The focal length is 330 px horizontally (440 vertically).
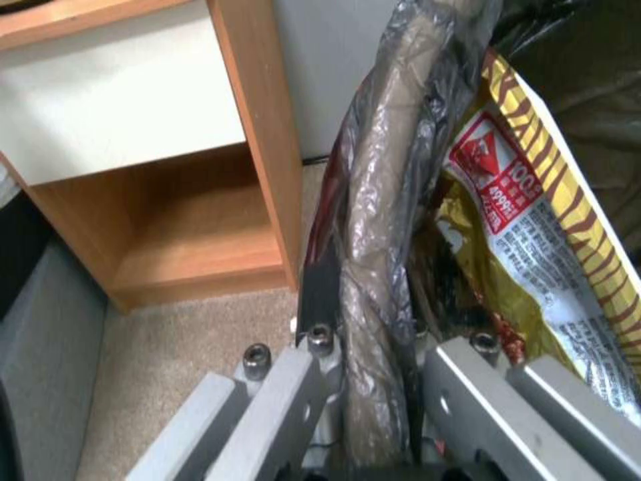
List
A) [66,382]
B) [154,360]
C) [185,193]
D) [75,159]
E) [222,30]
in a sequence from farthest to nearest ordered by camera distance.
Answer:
[185,193]
[154,360]
[66,382]
[75,159]
[222,30]

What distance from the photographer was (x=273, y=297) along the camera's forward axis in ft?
2.238

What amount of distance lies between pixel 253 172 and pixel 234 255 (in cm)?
20.0

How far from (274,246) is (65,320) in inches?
15.22

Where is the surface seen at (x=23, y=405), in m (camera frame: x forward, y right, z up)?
(0.483, -0.443, -0.182)

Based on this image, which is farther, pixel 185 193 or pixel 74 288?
pixel 185 193

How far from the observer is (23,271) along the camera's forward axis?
1.729 ft

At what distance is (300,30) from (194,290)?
0.464m

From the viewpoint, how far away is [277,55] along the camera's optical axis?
2.165 feet

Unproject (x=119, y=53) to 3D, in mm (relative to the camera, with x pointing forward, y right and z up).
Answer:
(366, -226, 160)

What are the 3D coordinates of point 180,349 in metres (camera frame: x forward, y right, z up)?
(0.658, -0.282, -0.162)

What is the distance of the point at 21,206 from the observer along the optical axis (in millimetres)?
532

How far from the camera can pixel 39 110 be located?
41.0 cm

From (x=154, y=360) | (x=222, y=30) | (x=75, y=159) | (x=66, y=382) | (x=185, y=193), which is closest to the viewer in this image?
(x=222, y=30)

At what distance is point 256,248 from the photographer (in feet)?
2.189

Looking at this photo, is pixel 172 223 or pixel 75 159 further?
pixel 172 223

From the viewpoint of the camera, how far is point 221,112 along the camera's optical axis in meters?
0.417

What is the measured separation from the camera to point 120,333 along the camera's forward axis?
698 millimetres

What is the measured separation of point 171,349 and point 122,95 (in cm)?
40.2

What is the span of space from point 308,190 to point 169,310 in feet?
1.257

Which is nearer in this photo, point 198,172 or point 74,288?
point 74,288

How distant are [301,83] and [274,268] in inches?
12.98

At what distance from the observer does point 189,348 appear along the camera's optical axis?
2.146 ft
